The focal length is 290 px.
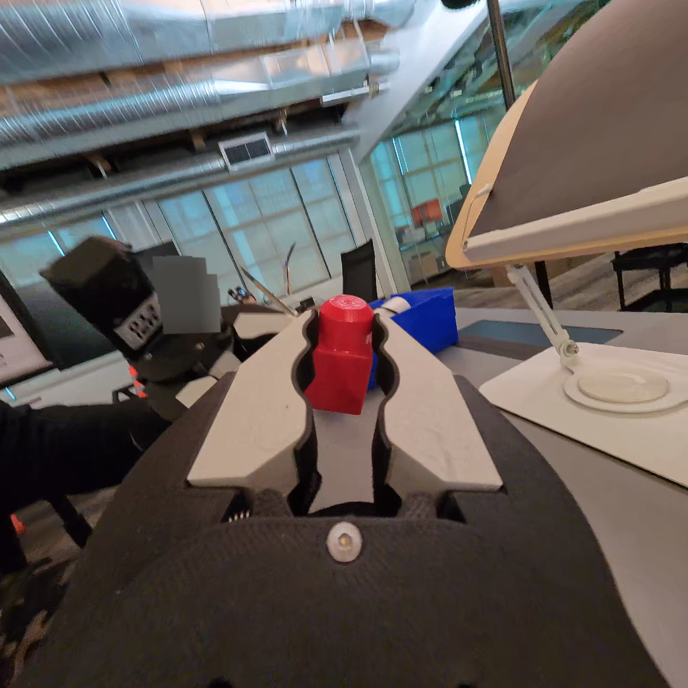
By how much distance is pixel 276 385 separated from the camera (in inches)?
3.48

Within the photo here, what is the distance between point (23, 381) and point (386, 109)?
15.625 feet

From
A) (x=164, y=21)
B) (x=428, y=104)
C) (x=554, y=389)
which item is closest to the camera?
(x=554, y=389)

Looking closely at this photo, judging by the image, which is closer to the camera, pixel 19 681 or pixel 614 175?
pixel 19 681

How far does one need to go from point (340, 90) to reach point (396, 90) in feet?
2.405

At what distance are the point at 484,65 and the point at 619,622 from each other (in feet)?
19.478

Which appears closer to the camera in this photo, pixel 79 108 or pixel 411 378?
pixel 411 378

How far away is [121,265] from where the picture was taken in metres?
0.179

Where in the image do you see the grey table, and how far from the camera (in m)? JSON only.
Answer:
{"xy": [614, 513], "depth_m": 0.183}

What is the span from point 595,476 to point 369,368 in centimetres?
20.2

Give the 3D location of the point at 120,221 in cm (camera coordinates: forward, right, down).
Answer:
(410.8, -317.5, -174.7)

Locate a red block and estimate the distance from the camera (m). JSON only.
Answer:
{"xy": [342, 357], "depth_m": 0.139}

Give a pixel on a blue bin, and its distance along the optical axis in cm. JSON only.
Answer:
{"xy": [427, 323], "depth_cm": 50.4}

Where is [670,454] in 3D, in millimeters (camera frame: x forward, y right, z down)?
(202, 228, 77)

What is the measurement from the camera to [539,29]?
3.266m

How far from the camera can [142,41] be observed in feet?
6.798

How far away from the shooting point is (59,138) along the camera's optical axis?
2510mm

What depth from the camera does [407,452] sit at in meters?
0.069

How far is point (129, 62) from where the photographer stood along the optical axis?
2170mm

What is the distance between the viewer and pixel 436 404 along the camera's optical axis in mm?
83
